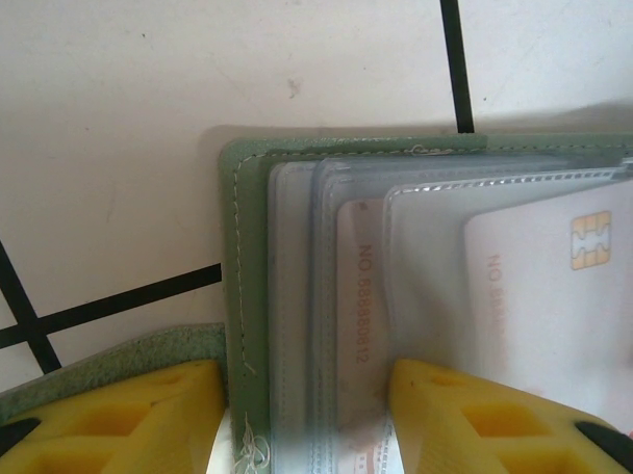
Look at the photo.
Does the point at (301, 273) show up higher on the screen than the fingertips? yes
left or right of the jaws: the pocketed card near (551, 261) right
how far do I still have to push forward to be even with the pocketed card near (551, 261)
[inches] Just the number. 0.3
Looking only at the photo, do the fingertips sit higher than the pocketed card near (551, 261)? no
